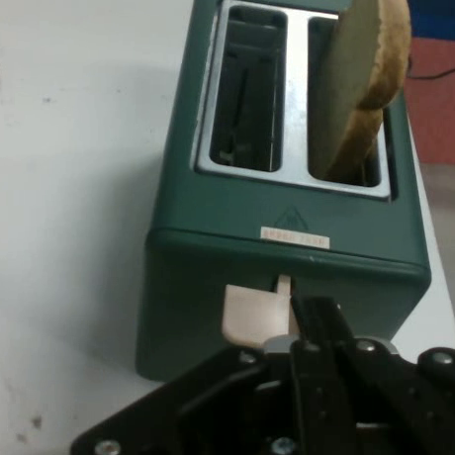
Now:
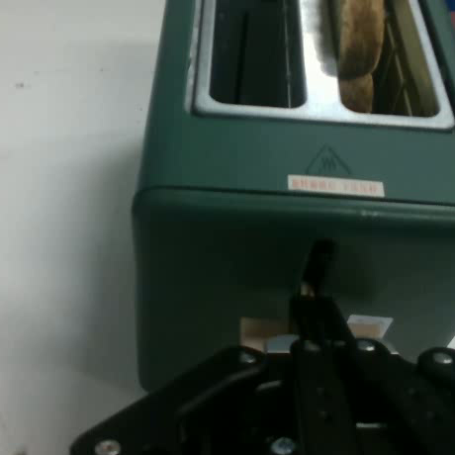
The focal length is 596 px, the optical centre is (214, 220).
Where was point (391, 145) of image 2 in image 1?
[340, 208]
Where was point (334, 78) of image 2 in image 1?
[305, 149]
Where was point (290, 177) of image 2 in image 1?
[262, 228]
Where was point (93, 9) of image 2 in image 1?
[115, 32]
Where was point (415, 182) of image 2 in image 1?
[354, 239]
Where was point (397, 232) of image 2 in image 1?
[336, 275]
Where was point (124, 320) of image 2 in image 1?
[125, 315]
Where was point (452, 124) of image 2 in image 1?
[388, 193]
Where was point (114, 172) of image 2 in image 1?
[125, 185]
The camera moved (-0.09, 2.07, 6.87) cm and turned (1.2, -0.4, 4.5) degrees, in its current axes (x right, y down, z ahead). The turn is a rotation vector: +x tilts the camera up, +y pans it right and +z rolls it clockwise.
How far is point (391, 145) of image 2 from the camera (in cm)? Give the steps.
Match in image 1: (340, 208)
Lens distortion: small
Without the rotation = (340, 208) rotated by (-1.2, 0.4, -4.5) degrees = (343, 210)
Disparity in y = 210 − 145 = 65 px
Pixels from centre = 210 − 220 = -10 px
Depth = (focal length × move down − pixels from centre × move ahead) ÷ disparity = (596 × 2.07 − (-10) × 6.87) ÷ 65 = (1233.72 − (-68.7)) ÷ 65 = 1302.42 ÷ 65 = 20.0 cm
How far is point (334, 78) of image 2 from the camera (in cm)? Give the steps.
Match in image 1: (305, 149)
Lens distortion: small
Without the rotation = (305, 149) rotated by (-1.2, 0.4, -4.5) degrees = (304, 154)
Disparity in y = 154 − 78 = 76 px
Pixels from centre = 154 − 220 = -66 px
Depth = (focal length × move down − pixels from centre × move ahead) ÷ disparity = (596 × 2.07 − (-66) × 6.87) ÷ 76 = (1233.72 − (-453.42)) ÷ 76 = 1687.14 ÷ 76 = 22.2 cm
